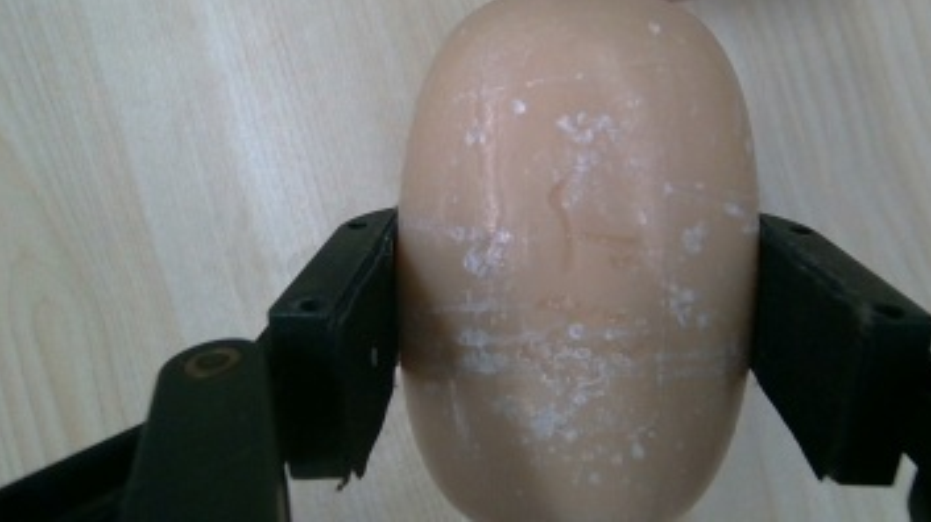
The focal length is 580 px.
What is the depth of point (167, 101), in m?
0.163
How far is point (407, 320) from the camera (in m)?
0.080
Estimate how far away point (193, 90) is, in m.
0.163
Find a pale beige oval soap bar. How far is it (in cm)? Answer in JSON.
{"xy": [578, 233], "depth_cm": 6.9}
